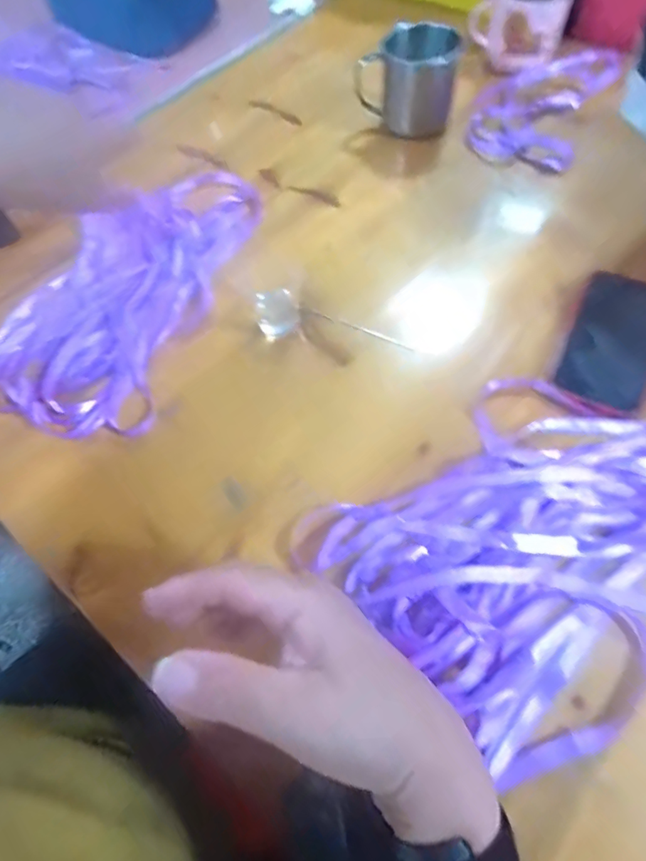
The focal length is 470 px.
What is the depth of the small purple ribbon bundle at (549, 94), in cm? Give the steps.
Endpoints: (467, 145), (621, 57)
Real size ~ 19.9 cm
Size in pixels = sqrt((621 - 467)**2 + (145 - 57)**2) = 177 px
Distance = focal length * real size / size in pixels = 470 * 19.9 / 177 = 52.8 cm
